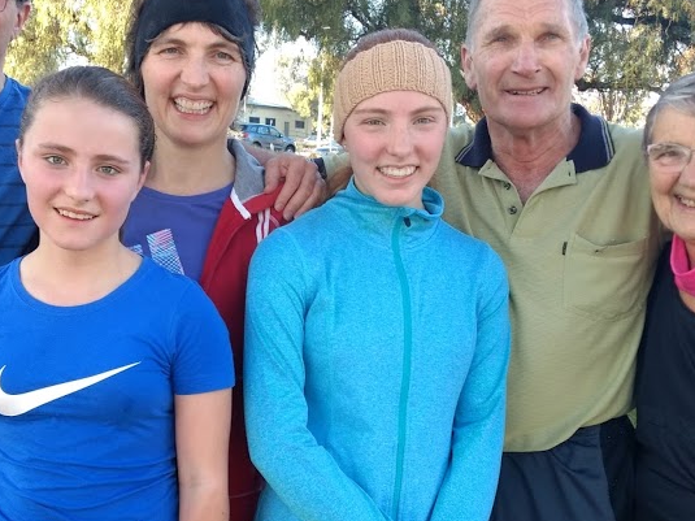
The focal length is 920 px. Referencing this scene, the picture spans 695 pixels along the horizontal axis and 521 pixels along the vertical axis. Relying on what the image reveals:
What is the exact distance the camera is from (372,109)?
88.0 inches

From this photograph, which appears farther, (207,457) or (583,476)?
(583,476)

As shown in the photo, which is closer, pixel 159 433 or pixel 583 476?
pixel 159 433

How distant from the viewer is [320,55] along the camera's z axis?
16.8m

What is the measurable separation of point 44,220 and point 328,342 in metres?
0.67

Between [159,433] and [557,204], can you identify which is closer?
[159,433]

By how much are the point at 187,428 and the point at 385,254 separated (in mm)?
618

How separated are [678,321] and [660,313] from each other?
87mm

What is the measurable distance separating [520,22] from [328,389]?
3.71 ft

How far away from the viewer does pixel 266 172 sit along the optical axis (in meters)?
2.63

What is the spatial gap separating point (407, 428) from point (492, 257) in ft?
1.56

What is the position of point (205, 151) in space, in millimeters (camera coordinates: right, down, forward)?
(-383, -292, 2483)

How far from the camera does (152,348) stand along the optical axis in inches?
73.7

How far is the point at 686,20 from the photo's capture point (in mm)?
16587

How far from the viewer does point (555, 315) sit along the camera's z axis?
7.75 feet

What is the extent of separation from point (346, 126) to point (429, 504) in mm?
934

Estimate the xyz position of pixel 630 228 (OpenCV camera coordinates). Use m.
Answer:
(0.74, -0.08, 2.47)

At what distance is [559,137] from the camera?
259 cm

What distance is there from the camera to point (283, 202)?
8.18 ft

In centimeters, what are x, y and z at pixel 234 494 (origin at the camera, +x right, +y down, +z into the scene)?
(-29, 60, 229)

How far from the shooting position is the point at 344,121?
2.31m
